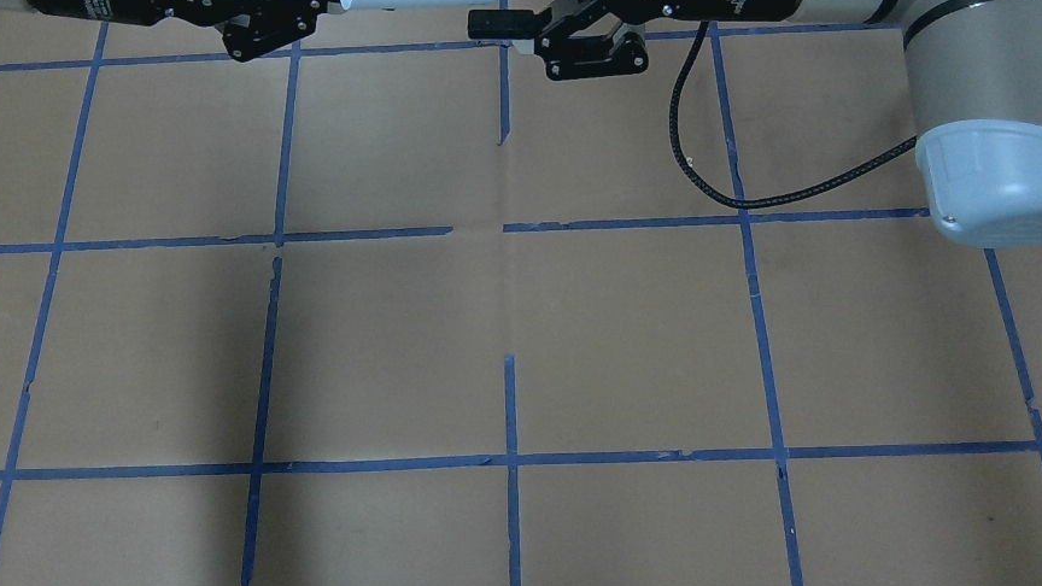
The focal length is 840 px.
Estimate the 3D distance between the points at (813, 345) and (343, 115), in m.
0.55
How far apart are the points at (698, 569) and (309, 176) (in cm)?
55.4
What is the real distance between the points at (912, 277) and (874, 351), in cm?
9.0
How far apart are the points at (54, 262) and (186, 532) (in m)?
0.33
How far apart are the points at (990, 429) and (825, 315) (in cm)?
17.3
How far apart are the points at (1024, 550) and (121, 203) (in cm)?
94.2
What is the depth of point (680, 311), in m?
0.83
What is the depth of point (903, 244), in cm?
85.0
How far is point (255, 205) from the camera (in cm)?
91.1
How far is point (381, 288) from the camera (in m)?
0.86
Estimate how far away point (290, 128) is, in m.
0.95
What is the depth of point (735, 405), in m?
0.80
